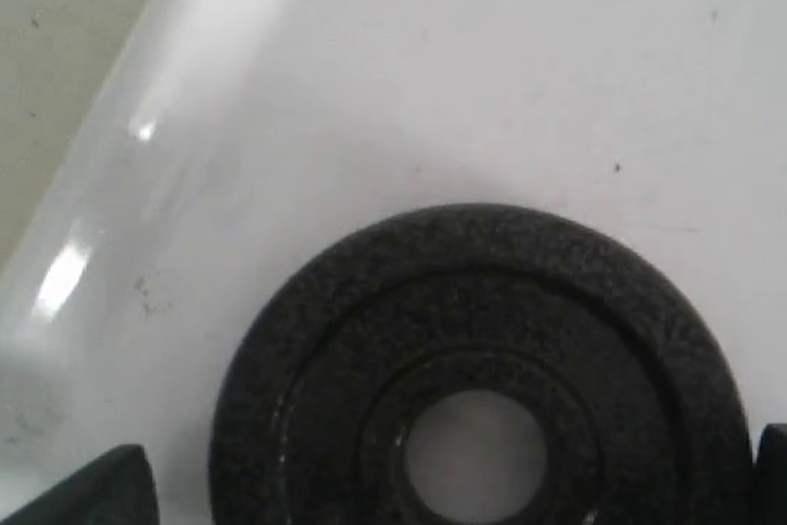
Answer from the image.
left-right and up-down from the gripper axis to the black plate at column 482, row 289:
6 mm to the right / 30 mm up.
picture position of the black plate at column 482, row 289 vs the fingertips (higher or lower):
Higher.
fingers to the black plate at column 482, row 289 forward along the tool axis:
14 mm.
